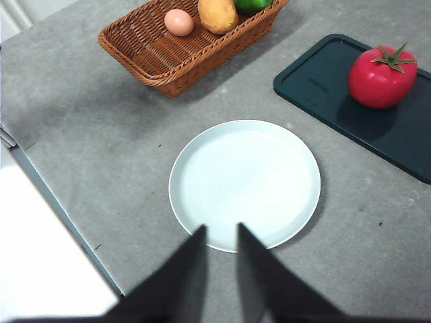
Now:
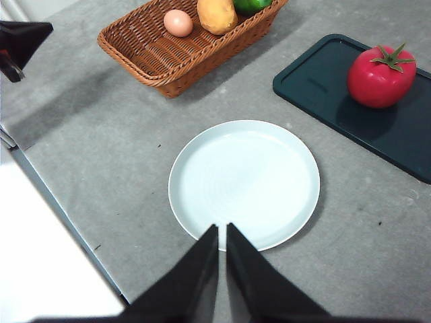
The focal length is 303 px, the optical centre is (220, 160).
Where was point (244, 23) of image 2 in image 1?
[244, 23]
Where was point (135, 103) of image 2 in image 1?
[136, 103]
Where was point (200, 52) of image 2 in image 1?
[201, 52]
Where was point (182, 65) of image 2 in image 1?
[182, 65]
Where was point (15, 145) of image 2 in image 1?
[16, 144]
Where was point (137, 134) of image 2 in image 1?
[137, 134]
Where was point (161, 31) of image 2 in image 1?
[162, 31]
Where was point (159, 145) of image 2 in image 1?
[159, 145]
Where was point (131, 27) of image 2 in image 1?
[132, 27]
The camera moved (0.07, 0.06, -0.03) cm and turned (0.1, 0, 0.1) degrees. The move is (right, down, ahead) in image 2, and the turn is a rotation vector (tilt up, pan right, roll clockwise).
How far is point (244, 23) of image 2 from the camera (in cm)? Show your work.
Same point in image 1: (244, 23)
Lens distortion: small
Without the rotation = (244, 23) rotated by (-0.1, 0, -0.1) degrees = (244, 24)
Disparity in y = 24 − 23 = 1 px, too small to triangulate
Estimated depth ≈ 46.6 cm
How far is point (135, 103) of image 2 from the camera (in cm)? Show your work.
Same point in image 1: (136, 103)
Lens distortion: small
Without the rotation = (136, 103) rotated by (-0.1, 0, -0.1) degrees = (136, 104)
Disparity in x = 136 − 135 = 1 px, too small to triangulate
Estimated depth ≈ 50.1 cm
